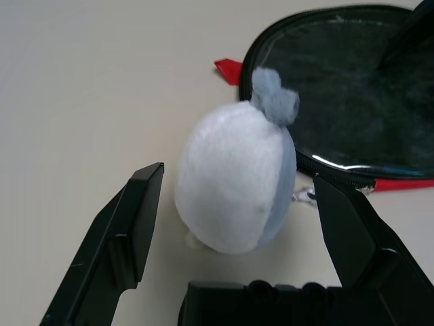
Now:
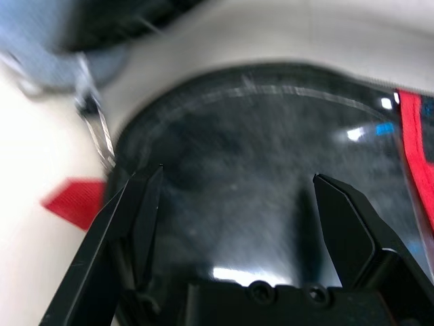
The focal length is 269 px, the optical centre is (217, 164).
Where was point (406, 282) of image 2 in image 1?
on the gripper
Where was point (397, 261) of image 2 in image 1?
on the gripper
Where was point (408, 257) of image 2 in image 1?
on the gripper
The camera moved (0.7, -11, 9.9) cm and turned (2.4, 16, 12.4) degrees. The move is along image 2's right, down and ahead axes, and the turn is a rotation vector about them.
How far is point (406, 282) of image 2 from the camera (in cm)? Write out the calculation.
Same point in image 1: it moves with the camera, so can't triangulate
Depth ~ 7.2 cm
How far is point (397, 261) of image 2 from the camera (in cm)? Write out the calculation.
Same point in image 1: it moves with the camera, so can't triangulate
Depth ~ 7.5 cm
